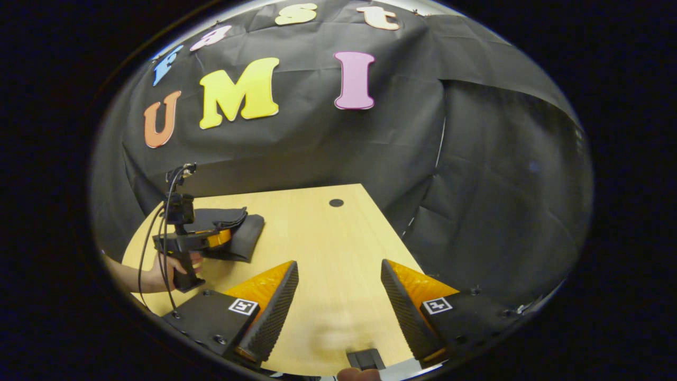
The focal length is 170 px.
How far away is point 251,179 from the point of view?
65.2 cm

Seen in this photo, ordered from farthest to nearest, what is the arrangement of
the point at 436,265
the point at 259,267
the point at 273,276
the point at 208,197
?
1. the point at 436,265
2. the point at 208,197
3. the point at 259,267
4. the point at 273,276

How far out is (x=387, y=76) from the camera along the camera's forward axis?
51.4cm

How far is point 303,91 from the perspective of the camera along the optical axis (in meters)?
0.501

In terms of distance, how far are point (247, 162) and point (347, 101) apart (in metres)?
0.475

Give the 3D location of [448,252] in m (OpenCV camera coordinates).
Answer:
(0.611, 0.363, 0.759)

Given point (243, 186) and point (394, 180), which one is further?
point (394, 180)

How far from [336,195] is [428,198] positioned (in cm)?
52.5

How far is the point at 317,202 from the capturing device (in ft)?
2.061

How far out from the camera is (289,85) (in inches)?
18.92

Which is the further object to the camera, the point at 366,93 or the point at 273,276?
the point at 366,93

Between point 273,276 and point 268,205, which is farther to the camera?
point 268,205

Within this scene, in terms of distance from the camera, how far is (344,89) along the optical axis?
1.707 ft

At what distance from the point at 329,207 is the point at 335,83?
1.740 ft

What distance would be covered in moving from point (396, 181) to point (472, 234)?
49.1 cm

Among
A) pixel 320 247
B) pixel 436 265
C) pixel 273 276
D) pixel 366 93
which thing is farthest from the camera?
pixel 436 265

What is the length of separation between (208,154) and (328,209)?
1.863 feet

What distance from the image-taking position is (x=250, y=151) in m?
0.578

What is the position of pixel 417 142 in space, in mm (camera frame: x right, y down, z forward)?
(351, -274, 679)

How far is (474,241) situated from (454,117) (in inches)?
26.39

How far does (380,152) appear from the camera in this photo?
70.6 centimetres

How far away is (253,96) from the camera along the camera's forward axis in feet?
1.534

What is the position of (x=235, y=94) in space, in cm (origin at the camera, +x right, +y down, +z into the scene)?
(-39.9, -43.7, 44.3)
